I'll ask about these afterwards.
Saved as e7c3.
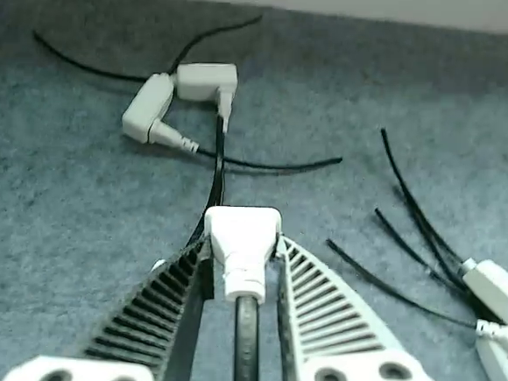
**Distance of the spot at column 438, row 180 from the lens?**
36.5 cm

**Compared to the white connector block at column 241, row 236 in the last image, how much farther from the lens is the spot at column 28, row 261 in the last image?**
14.2 cm

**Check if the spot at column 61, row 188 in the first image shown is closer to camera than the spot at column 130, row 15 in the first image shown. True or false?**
true

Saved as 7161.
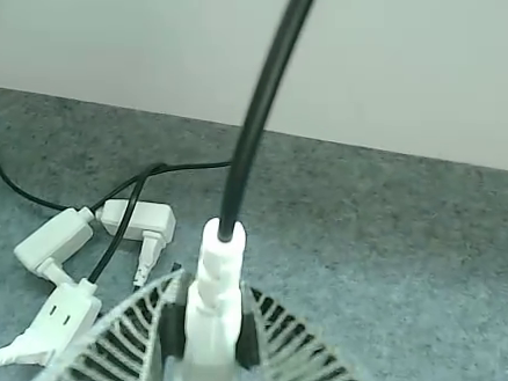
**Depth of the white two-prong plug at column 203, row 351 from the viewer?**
11.5 cm

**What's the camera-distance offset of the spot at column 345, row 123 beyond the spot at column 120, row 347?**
34.0 cm

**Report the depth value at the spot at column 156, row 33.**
39.2 cm

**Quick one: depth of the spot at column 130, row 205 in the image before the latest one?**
29.7 cm

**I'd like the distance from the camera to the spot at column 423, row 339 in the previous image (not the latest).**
29.5 cm

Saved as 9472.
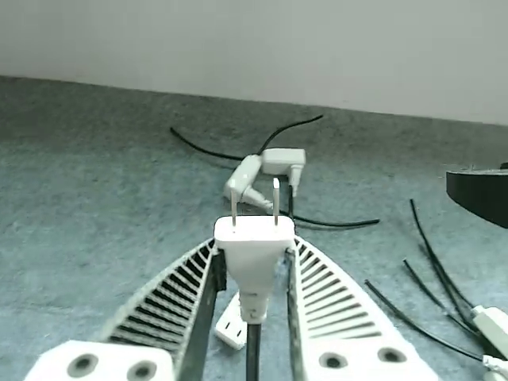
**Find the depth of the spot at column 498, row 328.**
34.6 cm

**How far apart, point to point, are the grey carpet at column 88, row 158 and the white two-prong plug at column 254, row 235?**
36.1 cm

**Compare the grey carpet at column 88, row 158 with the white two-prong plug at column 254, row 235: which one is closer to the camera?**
the white two-prong plug

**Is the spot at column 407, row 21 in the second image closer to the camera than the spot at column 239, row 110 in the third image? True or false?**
true

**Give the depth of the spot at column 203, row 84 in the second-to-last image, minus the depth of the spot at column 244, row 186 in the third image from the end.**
10.6 cm

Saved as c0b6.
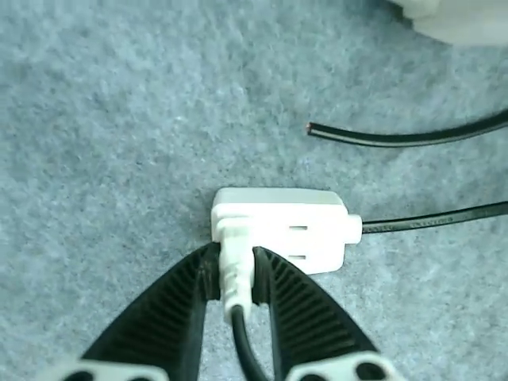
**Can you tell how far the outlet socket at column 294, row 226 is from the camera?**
13.3 cm

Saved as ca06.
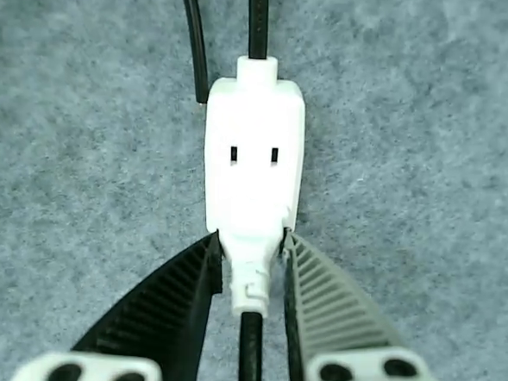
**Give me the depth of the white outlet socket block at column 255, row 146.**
13.5 cm

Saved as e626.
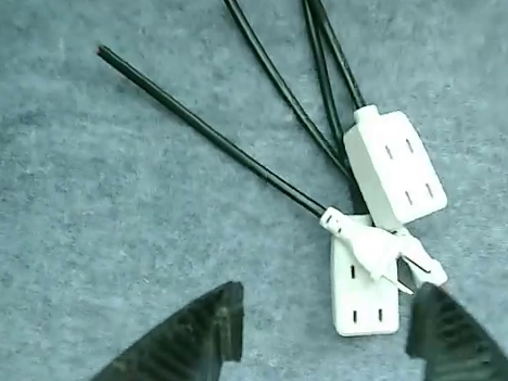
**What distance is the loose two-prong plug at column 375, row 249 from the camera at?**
21.5 cm

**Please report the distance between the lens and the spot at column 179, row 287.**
25.2 cm

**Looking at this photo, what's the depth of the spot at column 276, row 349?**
25.4 cm

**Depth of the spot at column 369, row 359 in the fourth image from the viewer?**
8.0 cm

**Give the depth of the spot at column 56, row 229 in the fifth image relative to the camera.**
16.7 cm

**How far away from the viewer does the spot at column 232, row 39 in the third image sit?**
44.2 cm

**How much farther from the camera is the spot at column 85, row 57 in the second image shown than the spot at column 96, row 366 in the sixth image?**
17.0 cm

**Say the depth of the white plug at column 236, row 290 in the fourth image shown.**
10.9 cm

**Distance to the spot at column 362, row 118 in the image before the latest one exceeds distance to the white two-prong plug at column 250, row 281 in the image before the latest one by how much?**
2.4 cm

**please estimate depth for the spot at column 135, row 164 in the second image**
44.0 cm

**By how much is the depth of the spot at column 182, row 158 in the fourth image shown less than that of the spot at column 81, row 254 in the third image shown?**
21.4 cm

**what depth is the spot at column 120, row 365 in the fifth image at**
7.5 cm

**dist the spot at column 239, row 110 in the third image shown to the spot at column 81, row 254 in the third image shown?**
26.7 cm

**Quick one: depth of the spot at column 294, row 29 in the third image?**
43.3 cm

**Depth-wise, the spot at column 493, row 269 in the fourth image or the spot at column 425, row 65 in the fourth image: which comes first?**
the spot at column 425, row 65 in the fourth image

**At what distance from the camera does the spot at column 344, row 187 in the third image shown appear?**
43.8 cm

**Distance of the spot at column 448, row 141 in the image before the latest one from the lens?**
14.5 cm

